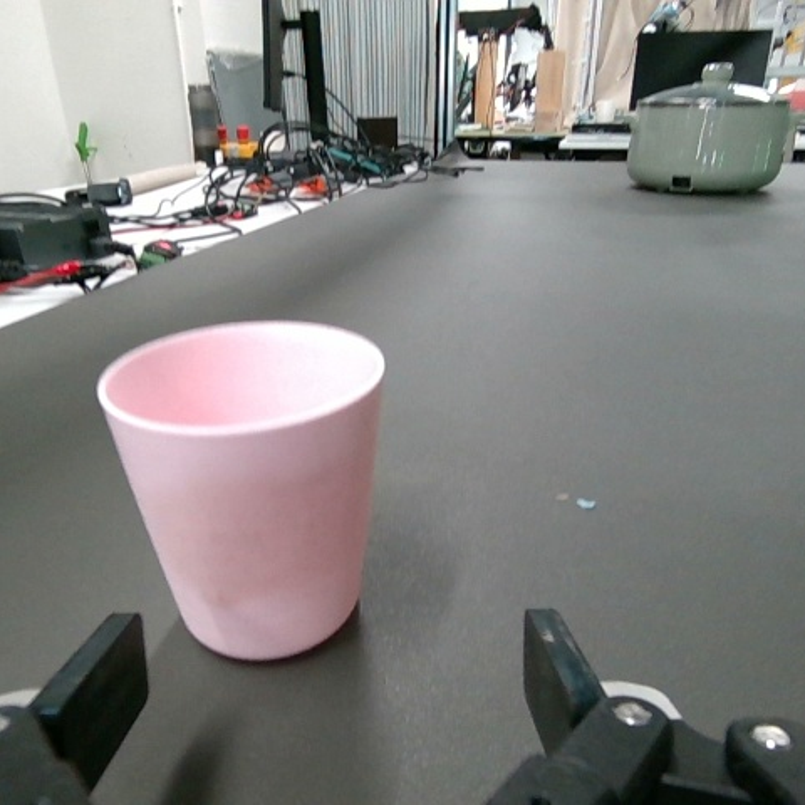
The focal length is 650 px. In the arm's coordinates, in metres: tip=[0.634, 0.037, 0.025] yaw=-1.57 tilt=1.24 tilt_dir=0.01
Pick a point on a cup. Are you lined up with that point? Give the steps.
Cup: pixel (245, 483)
Spot straight below the gripper: (344, 714)
Offset right in the image ≈ -0.019 m
Offset up in the image ≈ 0.007 m
Image right, in the arm's axes = (cos(yaw), sin(yaw)) = (cos(-1.57), sin(-1.57)) = (0.001, -1.000)
Image up, in the arm's axes = (-sin(yaw), cos(yaw)) = (1.000, 0.001)
Move = offset right * image right + offset up * image up = -0.019 * (0.001, -1.000) + 0.007 * (1.000, 0.001) = (0.007, 0.019) m
Goal = tip + move = (0.634, 0.037) + (0.007, 0.019) = (0.641, 0.056) m
Distance to move = sqrt(0.007^2 + 0.019^2) = 0.02025 m
Lined up (within 0.02 m)? 0.02025 >= 0.02, so no
